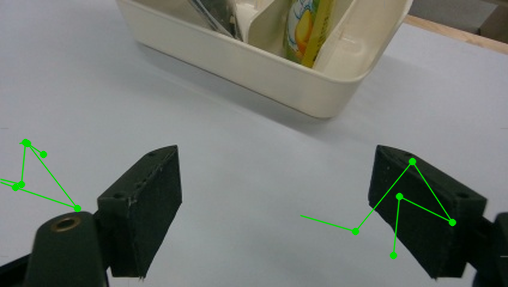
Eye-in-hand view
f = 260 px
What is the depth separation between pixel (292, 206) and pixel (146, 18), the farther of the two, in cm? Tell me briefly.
Roughly 4.0 centimetres.
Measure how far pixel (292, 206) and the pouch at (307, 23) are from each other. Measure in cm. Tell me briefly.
It's about 12.1 centimetres.
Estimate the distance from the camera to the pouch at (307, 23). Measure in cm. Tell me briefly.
Close to 17.2 centimetres.
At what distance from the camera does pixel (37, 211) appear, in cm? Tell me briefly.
Approximately 15.5 centimetres.
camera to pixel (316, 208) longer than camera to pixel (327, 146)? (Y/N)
N
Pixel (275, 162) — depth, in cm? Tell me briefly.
It's roughly 18.7 centimetres from the lens.
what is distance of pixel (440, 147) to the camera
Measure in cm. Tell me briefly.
About 20.7 centimetres from the camera.
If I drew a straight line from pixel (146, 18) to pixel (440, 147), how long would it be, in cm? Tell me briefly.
That's roughly 25.7 centimetres.
